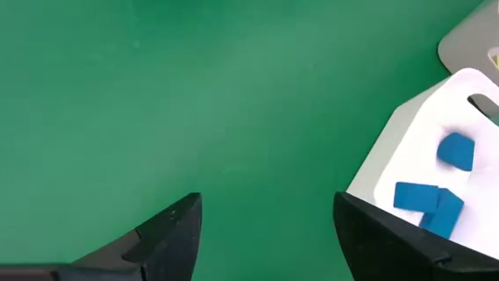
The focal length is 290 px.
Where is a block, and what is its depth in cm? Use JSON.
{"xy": [456, 147], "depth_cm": 31.1}
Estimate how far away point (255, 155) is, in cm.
29.1
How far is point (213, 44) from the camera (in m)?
0.293
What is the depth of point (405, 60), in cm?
34.2
